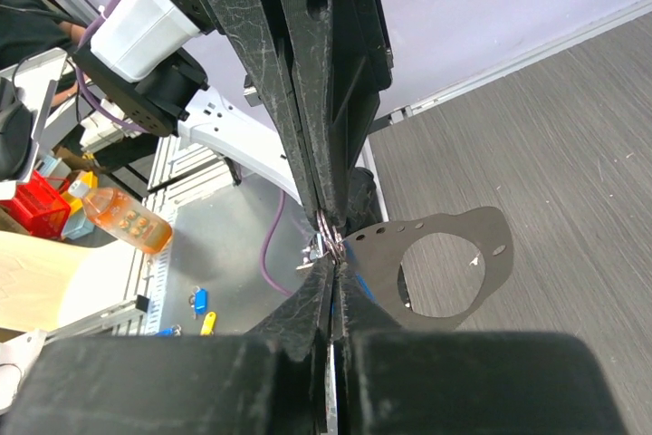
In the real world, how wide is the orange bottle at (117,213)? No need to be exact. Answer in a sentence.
The real-world width of the orange bottle at (117,213) is close to 0.08 metres.

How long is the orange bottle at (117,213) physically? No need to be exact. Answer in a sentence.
The longest visible dimension of the orange bottle at (117,213) is 0.20 metres.

